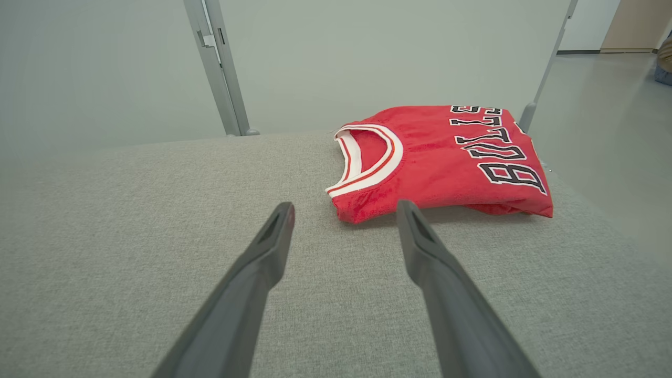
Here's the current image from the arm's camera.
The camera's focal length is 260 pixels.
Prompt: Kindly provide the distance between the spot at pixel <248, 313> and the jersey @ <446, 157>. Answer in m. A rough figure will do. Digits only.
Response: 0.24

Prompt: What distance is there between the spot at pixel <75, 17> and the spot at pixel <89, 350>, in m? A rough figure will do. Digits only.
Response: 0.73

Prompt: Compare the spot at pixel <211, 85> with the jersey @ <446, 157>: which one is closer to the camera?
Response: jersey @ <446, 157>

Prompt: Give me the direct distance from the spot at pixel <606, 43> to the spot at pixel <211, 85>. Answer in m. A rough figure will do. Digits only.
Response: 4.05

